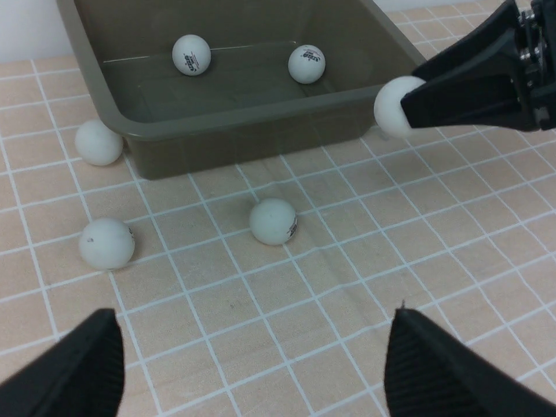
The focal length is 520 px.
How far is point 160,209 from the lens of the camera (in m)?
0.441

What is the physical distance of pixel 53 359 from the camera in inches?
3.46

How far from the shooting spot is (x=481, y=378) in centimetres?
8.7

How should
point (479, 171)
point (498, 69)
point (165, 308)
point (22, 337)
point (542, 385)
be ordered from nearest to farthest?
point (498, 69), point (22, 337), point (165, 308), point (542, 385), point (479, 171)

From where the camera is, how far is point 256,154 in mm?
488

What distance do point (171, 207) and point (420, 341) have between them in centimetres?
36.7

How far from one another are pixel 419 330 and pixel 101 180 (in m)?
0.390

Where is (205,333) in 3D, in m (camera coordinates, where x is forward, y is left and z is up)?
(0.381, 0.053, -0.092)

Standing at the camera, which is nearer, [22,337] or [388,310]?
[22,337]

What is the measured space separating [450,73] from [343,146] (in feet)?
0.787

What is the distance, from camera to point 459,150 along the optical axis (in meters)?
0.586

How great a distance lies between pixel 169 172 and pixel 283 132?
107 millimetres

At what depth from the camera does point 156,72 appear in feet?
1.788

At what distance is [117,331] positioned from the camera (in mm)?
103

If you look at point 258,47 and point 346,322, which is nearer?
point 346,322

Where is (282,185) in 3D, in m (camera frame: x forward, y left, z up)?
(0.491, -0.005, 0.021)

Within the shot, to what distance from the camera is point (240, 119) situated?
398mm
